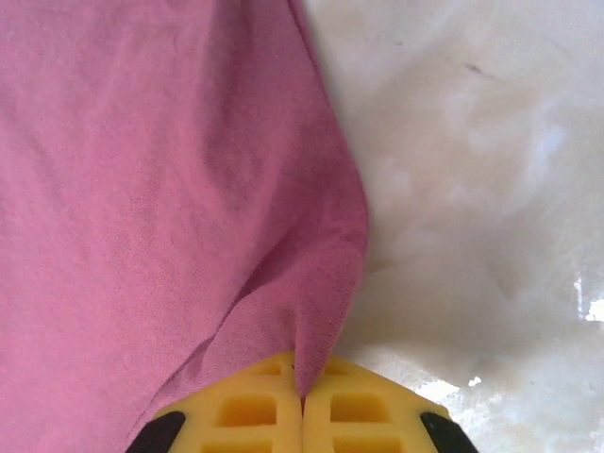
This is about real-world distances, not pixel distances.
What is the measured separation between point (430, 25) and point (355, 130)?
28mm

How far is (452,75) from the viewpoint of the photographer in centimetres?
8.2

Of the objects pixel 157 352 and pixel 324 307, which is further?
pixel 157 352

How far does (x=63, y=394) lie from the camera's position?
160 mm

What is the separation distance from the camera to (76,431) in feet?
0.53

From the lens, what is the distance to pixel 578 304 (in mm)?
82

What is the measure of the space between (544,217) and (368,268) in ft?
0.14

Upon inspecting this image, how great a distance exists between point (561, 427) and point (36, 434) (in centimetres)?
21.2

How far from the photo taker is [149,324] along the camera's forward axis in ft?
0.43

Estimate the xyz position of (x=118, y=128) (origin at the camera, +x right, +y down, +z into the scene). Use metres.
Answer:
(-0.060, -0.033, 0.120)

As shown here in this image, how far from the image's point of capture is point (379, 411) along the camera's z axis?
0.07 meters

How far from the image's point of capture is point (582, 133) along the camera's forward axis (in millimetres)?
75

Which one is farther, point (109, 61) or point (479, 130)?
point (109, 61)

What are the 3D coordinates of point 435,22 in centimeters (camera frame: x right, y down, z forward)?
(2.9, -4.6, 8.1)

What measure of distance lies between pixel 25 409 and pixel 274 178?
0.566ft

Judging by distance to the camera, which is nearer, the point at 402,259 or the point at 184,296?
the point at 402,259

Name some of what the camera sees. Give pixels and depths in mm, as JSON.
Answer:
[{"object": "fabric", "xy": [321, 312], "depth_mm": 92}]

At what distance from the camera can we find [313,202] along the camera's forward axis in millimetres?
99
